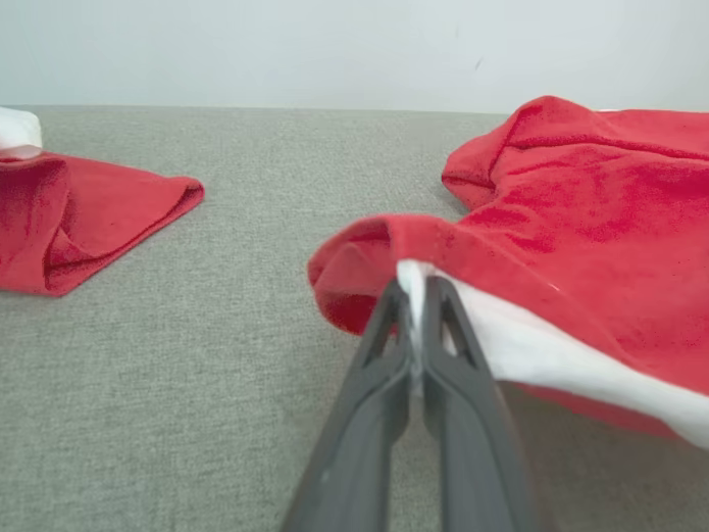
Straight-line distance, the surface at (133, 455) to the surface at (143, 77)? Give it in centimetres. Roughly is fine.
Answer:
45cm
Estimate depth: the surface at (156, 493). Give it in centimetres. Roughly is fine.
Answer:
15cm
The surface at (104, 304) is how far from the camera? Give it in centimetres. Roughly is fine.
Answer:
19cm
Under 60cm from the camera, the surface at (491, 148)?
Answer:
yes
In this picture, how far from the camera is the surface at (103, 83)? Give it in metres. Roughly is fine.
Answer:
0.50m
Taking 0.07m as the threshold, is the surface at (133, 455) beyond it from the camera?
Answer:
yes
